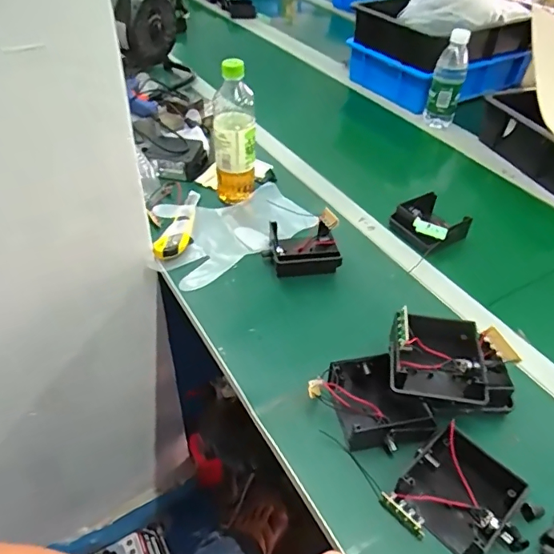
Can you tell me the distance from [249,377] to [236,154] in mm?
353

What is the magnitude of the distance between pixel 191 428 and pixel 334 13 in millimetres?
1581

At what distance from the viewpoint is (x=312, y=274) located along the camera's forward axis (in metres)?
0.671

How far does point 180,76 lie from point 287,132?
43.7 cm

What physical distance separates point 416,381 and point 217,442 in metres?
0.523

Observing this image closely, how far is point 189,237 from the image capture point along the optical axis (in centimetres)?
72.8

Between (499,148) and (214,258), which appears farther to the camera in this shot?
(499,148)

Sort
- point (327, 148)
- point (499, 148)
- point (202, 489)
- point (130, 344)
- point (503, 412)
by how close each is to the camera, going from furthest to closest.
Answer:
point (327, 148), point (202, 489), point (499, 148), point (130, 344), point (503, 412)

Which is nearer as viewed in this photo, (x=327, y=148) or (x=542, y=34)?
(x=542, y=34)

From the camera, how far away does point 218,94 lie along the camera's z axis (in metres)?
0.703

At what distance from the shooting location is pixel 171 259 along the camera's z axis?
0.690 metres

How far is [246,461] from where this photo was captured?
92.3cm

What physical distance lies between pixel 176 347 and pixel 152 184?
0.263m

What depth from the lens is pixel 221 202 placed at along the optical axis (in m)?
0.811

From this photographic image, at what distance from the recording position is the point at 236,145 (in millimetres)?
727

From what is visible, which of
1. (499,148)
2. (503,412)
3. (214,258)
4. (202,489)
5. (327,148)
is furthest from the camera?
(327,148)

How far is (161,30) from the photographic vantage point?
3.286 feet

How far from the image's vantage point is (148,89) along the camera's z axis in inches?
39.59

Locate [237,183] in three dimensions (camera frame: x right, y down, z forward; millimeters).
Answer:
(-66, -156, 809)

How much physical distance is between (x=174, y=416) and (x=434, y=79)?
0.860 meters

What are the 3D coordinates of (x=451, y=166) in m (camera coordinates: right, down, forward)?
(0.408, -0.257, 1.128)

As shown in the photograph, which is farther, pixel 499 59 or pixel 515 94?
pixel 499 59

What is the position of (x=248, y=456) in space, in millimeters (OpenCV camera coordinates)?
(-54, 341, 918)
